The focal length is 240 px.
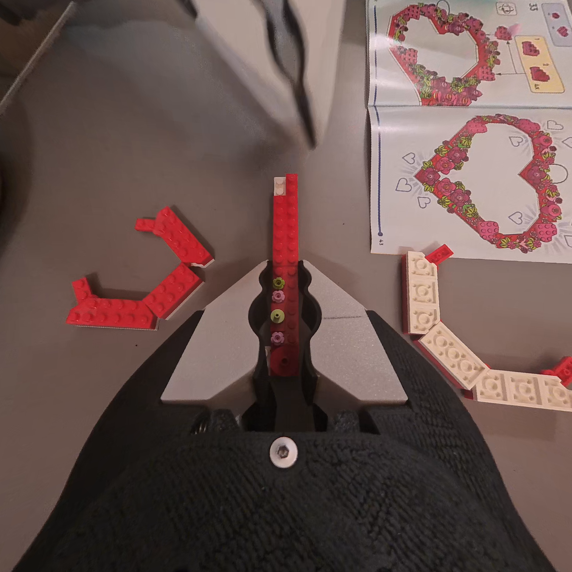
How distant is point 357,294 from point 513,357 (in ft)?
0.300

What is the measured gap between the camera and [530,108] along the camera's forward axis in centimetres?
18.1

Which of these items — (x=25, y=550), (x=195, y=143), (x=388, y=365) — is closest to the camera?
(x=388, y=365)

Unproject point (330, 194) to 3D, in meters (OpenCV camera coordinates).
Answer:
(0.032, -0.064, 0.169)

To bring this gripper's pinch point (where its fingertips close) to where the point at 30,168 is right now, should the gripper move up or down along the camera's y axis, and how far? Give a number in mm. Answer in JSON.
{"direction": "up", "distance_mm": 76}

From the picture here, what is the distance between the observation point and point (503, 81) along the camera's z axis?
7.33 inches

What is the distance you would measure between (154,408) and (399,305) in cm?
13.4

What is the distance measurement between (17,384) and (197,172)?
17.4 centimetres

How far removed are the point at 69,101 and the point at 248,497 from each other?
0.304m

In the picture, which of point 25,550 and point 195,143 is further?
point 195,143

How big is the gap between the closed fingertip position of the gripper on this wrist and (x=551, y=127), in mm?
214

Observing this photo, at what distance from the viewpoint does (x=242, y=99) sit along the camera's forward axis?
19.6cm

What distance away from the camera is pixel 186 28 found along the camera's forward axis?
221mm

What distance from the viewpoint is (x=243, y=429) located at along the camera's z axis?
0.426ft

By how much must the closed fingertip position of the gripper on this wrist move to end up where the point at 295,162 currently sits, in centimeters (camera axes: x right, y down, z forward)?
(0.7, -7.8, 2.4)

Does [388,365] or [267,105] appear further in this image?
[267,105]

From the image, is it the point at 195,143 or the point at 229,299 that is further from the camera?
the point at 195,143

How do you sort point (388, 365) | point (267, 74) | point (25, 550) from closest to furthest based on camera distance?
point (388, 365) < point (267, 74) < point (25, 550)

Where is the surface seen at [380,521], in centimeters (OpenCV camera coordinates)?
(1.6, 4.0, 4.1)

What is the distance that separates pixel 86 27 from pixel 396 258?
350 millimetres

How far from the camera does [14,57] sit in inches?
49.91

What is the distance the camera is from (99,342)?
14.7cm

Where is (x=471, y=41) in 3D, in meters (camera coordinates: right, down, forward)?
(0.154, -0.204, 0.200)

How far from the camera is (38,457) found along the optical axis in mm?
131

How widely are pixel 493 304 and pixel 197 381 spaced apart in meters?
0.168

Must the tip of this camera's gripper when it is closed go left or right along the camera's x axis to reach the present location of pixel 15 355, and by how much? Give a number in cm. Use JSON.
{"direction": "left", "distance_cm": 16.4}

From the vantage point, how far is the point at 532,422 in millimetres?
126
